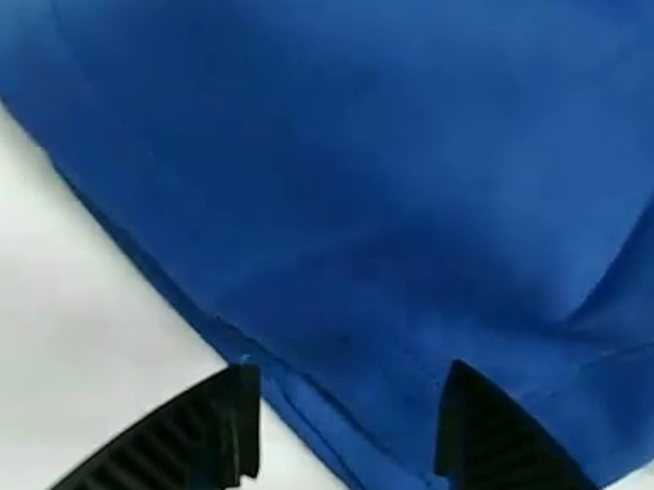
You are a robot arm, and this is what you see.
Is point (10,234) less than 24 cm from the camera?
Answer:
Yes.
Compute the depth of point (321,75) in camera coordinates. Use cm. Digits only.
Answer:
14.6
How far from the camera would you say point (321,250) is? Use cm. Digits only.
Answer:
15.8
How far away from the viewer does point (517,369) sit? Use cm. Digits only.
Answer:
17.0
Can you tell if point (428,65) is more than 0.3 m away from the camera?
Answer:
No.
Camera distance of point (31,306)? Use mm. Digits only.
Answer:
159
